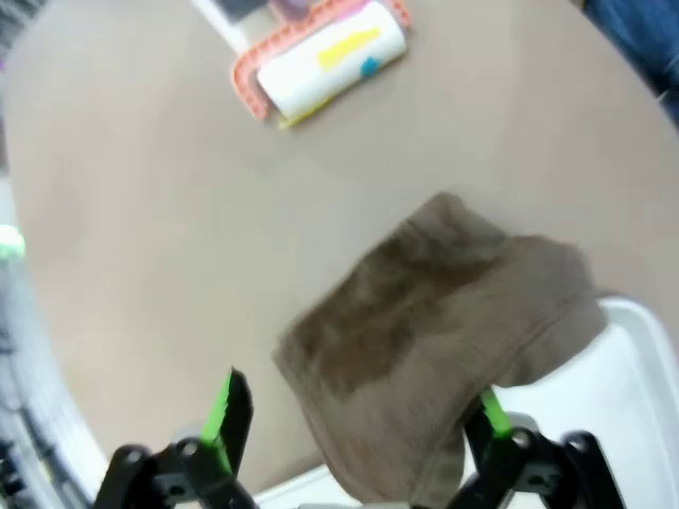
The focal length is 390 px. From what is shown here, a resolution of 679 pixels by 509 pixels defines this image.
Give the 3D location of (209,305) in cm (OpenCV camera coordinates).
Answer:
(-8.1, 2.6, 24.8)

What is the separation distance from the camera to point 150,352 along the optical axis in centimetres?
26.1

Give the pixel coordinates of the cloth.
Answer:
(424,330)

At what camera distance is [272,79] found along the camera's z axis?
0.219 meters

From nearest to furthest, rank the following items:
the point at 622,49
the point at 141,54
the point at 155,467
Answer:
the point at 155,467
the point at 622,49
the point at 141,54

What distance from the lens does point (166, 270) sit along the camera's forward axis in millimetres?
257

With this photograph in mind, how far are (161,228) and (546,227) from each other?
0.858 ft

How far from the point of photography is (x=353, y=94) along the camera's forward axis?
236 millimetres

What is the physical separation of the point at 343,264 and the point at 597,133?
19.3 centimetres

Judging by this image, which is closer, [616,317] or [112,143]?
[616,317]

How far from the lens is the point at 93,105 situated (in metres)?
0.281

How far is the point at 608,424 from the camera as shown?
0.630 feet

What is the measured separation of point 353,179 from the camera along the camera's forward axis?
0.232 m

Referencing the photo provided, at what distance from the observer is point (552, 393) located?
204 mm

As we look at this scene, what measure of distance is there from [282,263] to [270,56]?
133 mm

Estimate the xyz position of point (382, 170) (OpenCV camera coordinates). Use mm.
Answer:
(31, -59, 229)

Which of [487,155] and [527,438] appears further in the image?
[487,155]

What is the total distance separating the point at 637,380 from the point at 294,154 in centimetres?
27.5
